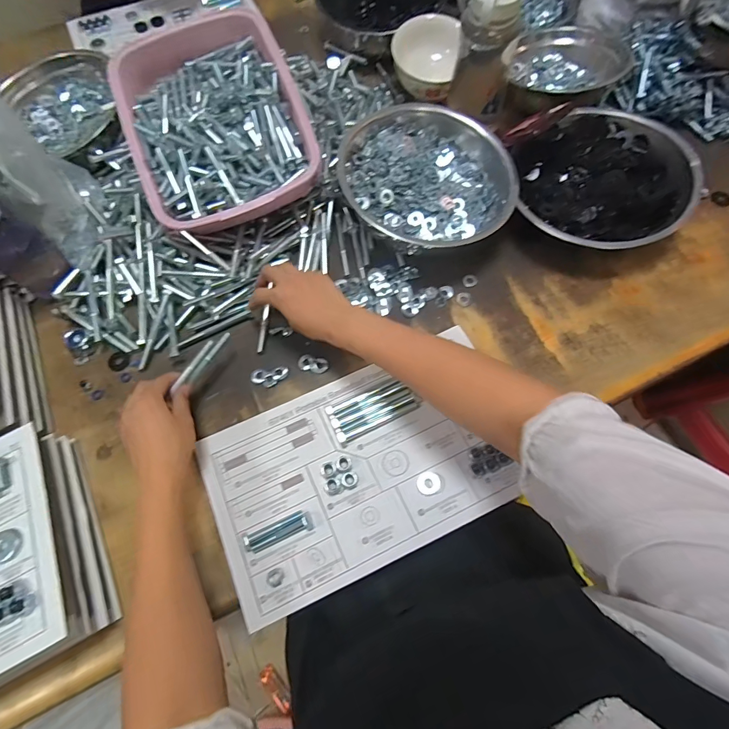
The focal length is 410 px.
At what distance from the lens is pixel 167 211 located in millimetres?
545

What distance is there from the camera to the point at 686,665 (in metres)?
0.203

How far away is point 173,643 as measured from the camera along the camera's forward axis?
35.1 cm

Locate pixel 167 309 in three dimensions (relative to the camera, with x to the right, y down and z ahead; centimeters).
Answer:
(-28.2, -7.9, 58.2)

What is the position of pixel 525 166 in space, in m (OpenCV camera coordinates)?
(0.250, -0.306, 0.630)

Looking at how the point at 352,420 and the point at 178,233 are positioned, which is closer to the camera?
the point at 352,420

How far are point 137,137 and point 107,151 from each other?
0.149 metres

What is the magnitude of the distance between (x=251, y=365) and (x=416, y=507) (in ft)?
0.925

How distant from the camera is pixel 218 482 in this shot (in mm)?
491

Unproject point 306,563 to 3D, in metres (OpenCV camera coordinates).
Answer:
(-0.065, 0.221, 0.453)

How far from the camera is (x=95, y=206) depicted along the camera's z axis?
621 millimetres

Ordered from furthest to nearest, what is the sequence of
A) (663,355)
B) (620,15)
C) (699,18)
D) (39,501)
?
(620,15), (699,18), (663,355), (39,501)

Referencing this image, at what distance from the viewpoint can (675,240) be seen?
24.11 inches

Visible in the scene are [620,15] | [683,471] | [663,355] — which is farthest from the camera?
[620,15]

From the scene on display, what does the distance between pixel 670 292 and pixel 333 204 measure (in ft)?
1.672

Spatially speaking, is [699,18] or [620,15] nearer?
[699,18]

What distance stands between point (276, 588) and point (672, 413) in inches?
47.90

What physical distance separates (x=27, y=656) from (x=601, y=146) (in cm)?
92.3

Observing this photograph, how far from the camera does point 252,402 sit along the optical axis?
53.7cm

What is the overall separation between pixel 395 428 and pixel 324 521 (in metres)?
0.139

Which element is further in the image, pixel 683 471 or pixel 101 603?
pixel 101 603

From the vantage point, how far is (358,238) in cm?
62.5

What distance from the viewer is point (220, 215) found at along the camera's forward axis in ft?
1.783
